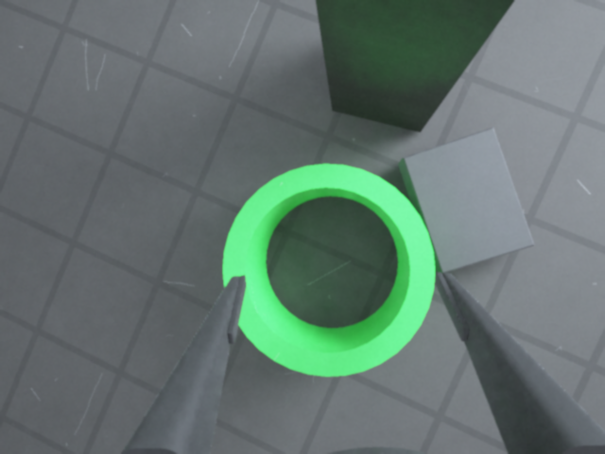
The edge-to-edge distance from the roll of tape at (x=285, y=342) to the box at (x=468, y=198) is 0.5 cm.
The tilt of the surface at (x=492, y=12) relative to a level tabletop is 90°.
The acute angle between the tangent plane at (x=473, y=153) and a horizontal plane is 0°.
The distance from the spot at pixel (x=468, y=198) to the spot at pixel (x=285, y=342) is 11.5 cm.
